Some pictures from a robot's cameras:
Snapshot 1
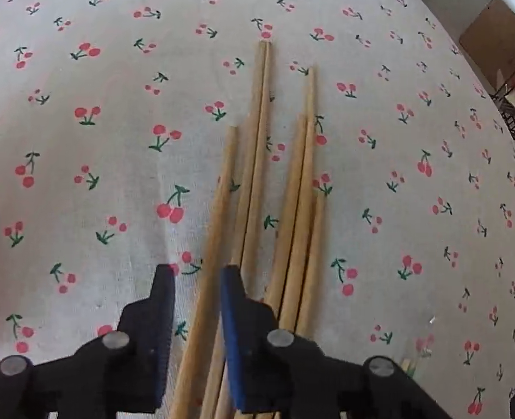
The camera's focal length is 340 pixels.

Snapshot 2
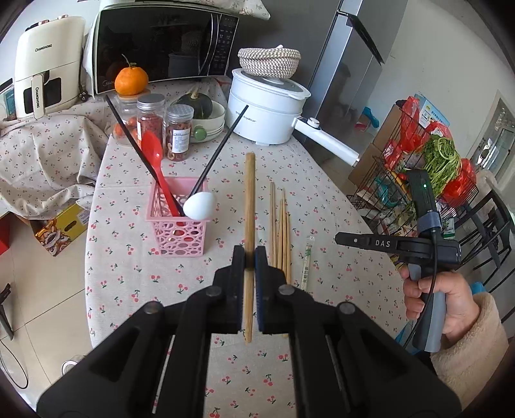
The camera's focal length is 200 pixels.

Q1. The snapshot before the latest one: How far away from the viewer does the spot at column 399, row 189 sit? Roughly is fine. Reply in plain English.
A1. Along the camera's viewing axis, the spot at column 399, row 189 is 7 inches out.

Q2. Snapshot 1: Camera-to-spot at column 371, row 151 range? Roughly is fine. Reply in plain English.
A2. The range from the camera to the spot at column 371, row 151 is 7 inches.

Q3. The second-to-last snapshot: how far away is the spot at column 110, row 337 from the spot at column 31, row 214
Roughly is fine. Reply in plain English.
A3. The estimated distance from the spot at column 110, row 337 to the spot at column 31, row 214 is 3 inches.

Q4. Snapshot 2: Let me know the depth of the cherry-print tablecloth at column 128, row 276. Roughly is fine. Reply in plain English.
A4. Measured from the camera, the cherry-print tablecloth at column 128, row 276 is 9 inches away.

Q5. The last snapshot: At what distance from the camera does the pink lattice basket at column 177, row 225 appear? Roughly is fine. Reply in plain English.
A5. The estimated depth of the pink lattice basket at column 177, row 225 from the camera is 9 inches.

